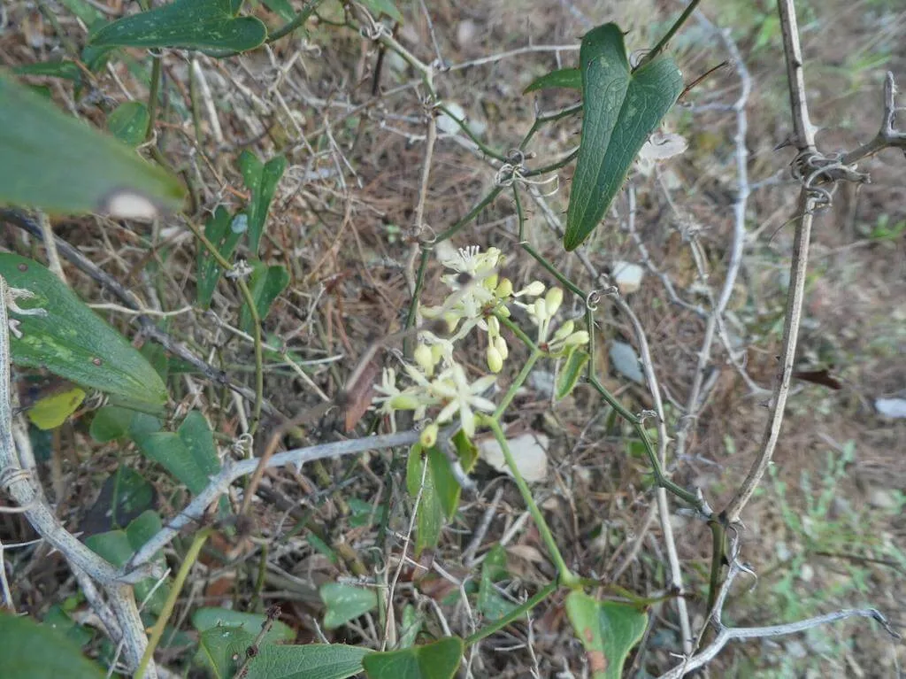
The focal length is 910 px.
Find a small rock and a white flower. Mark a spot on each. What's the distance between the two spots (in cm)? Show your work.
Small rock: at (521, 454), depth ≈ 46.1 cm
White flower: at (462, 397), depth ≈ 23.1 cm
Offset across the image ≈ 5.5 cm
Depth offset = 46.1 − 23.1 = 23.0 cm
Distance = √(offset across the image² + depth offset²) = √(5.5² + 23.0²) = 23.6 cm
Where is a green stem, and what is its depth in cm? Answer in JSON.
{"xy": [255, 326], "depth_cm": 32.7}
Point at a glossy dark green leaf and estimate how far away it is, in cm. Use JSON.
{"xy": [612, 123], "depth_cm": 26.4}
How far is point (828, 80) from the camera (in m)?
0.644
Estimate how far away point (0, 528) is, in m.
0.381
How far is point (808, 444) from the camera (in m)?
0.511
